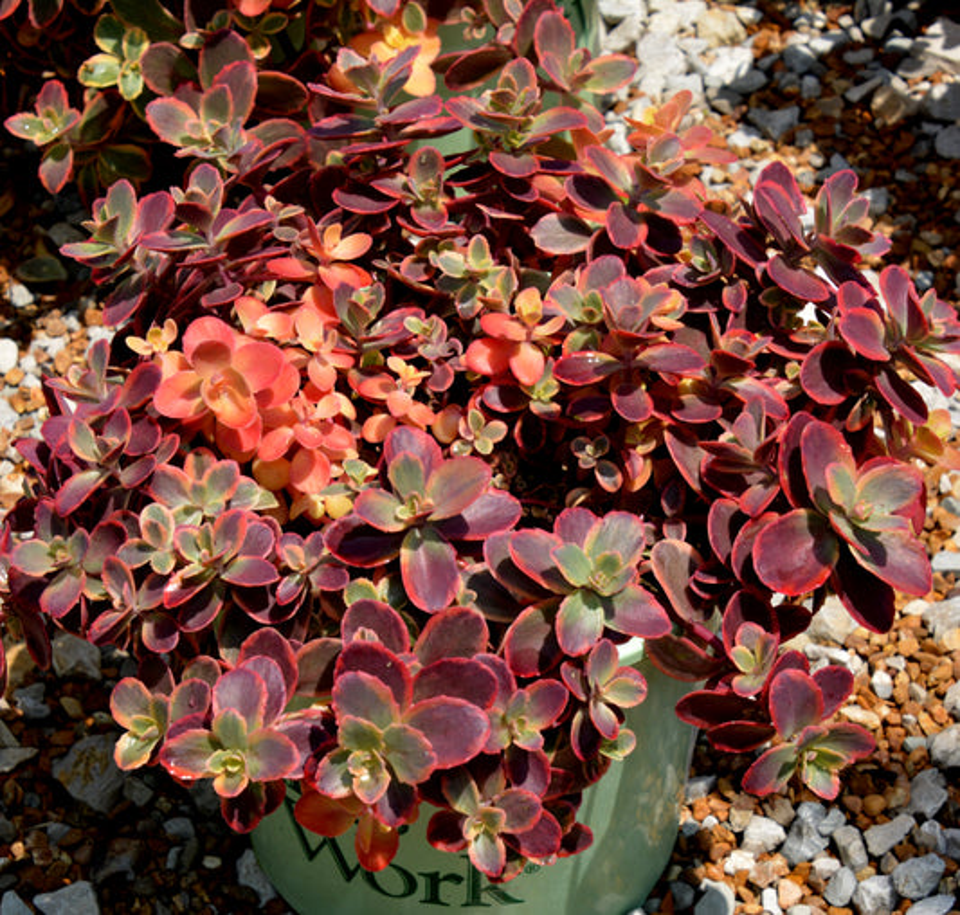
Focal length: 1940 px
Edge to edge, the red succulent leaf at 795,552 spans 1.0 in.
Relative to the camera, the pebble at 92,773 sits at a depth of 31.3 in.
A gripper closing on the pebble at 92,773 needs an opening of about 0.9 in.
